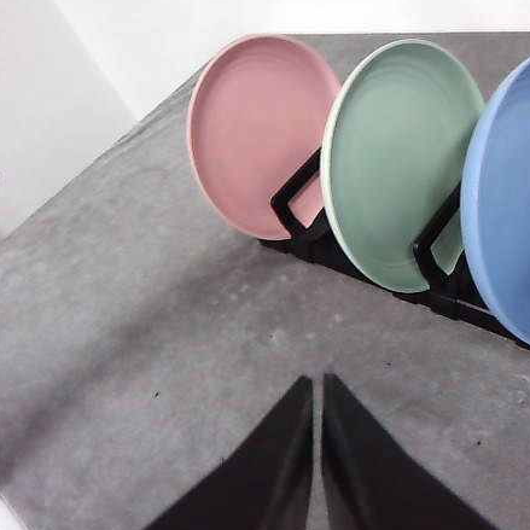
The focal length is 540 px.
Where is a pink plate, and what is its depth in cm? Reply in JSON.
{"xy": [255, 133], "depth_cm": 55.4}
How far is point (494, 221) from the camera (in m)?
0.360
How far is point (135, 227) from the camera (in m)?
0.740
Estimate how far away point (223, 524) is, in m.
0.069
